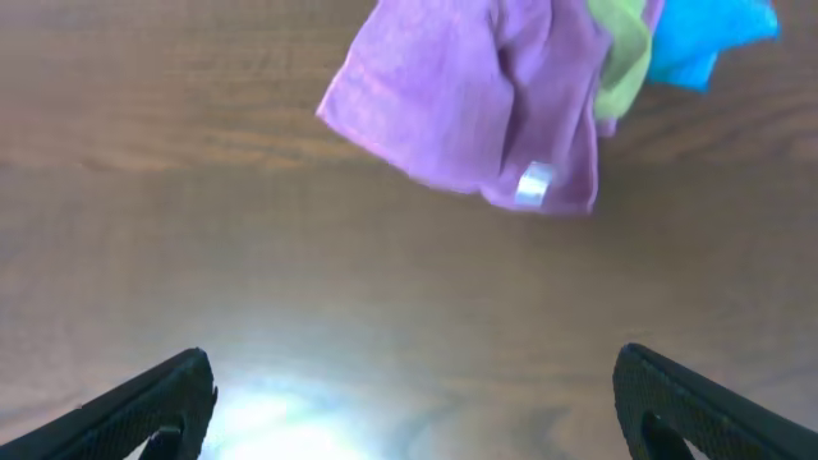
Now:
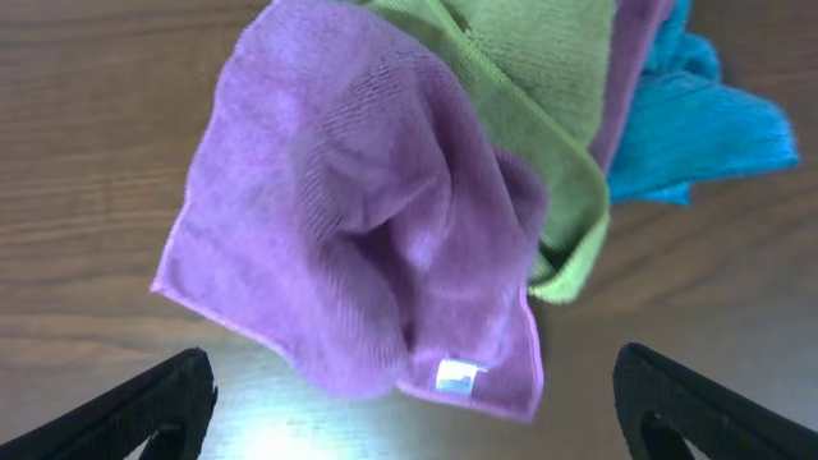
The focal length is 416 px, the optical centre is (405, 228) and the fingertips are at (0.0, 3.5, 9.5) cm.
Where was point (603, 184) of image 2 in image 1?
[647, 35]
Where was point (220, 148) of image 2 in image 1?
[382, 21]
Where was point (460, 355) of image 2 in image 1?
[540, 159]
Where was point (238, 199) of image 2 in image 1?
[391, 55]
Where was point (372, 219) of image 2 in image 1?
[501, 39]
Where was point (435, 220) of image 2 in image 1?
[539, 42]
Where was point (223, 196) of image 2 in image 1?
[379, 53]
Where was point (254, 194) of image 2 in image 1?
[404, 48]
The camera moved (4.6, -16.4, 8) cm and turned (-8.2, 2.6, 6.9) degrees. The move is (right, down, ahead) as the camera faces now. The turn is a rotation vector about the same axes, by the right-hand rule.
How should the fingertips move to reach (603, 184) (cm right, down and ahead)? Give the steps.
Same point in image 1: (647, 35)
Lens distortion: small
Corrected for the turn = (647, 35) rotated by (8.2, -2.6, -6.9) degrees = (612, -66)
Parallax in y = -66 - 184 = -250 px
Pixels from centre = -66 - 228 = -294 px
Depth = (focal length * move down - pixels from centre * move ahead) / parallax = (416 * (-16.4) - (-294) * 8) / (-250) = (-6822.4 - (-2352)) / (-250) = -4470.4 / (-250) = 17.9 cm
Right of the camera = (x - centre x) * depth / focal length = (603 - 405) * 17.9 / 416 = 8.5 cm
Down from the camera = (y - centre y) * depth / focal length = (184 - 228) * 17.9 / 416 = -1.9 cm
Offset = (right, down, depth) - fingertips = (8.5, -1.9, 17.9) - (0.0, 3.5, 9.5) = (8.5, -5.4, 8.4) cm
Between the fingers? no
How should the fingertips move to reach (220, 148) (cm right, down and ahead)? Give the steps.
Same point in image 1: (382, 21)
Lens distortion: small
Corrected for the turn = (382, 21) rotated by (8.2, -2.6, -6.9) degrees = (329, -55)
Parallax in y = -55 - 148 = -203 px
Pixels from centre = -55 - 228 = -283 px
Depth = (focal length * move down - pixels from centre * move ahead) / parallax = (416 * (-16.4) - (-283) * 8) / (-203) = (-6822.4 - (-2264)) / (-203) = -4558.4 / (-203) = 22.5 cm
Right of the camera = (x - centre x) * depth / focal length = (220 - 405) * 22.5 / 416 = -10.0 cm
Down from the camera = (y - centre y) * depth / focal length = (148 - 228) * 22.5 / 416 = -4.3 cm
Offset = (right, down, depth) - fingertips = (-10.0, -4.3, 22.5) - (0.0, 3.5, 9.5) = (-10.0, -7.8, 13.0) cm
Between the fingers? no
